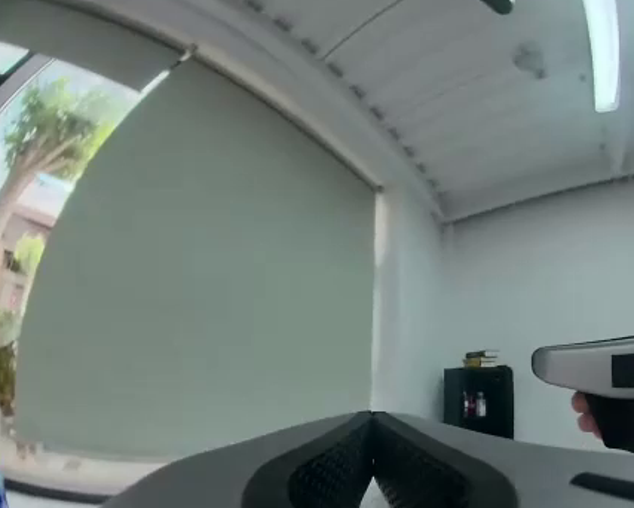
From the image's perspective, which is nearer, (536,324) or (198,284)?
(198,284)

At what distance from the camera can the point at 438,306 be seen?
184.4 cm

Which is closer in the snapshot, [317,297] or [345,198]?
[317,297]

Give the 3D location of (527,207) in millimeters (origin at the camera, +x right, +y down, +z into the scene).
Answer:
(2184, -627, 1760)

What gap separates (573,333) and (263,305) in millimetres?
2394

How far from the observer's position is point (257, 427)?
0.82 m

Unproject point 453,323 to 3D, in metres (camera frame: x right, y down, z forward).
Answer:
(1.374, 0.675, 1.907)

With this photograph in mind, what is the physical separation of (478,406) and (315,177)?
80.43 inches

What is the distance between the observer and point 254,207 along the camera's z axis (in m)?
1.20

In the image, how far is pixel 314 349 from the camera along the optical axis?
1146mm

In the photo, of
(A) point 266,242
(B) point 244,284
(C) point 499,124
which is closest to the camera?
(B) point 244,284

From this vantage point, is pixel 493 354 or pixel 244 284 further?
pixel 493 354

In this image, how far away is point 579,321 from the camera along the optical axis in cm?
100.9

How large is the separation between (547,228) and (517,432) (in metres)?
2.03

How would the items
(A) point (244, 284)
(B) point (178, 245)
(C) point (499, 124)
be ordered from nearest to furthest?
(B) point (178, 245) → (A) point (244, 284) → (C) point (499, 124)

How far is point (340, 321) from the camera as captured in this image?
1.33 m

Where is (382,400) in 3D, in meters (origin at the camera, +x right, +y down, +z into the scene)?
(0.388, 0.937, 1.193)

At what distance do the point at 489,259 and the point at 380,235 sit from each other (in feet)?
4.11

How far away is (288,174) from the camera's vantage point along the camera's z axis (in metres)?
1.41

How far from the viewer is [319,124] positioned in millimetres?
1604

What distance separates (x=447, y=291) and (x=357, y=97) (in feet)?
6.66

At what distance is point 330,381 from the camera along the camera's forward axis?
44.62 inches

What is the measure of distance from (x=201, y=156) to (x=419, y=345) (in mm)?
1798
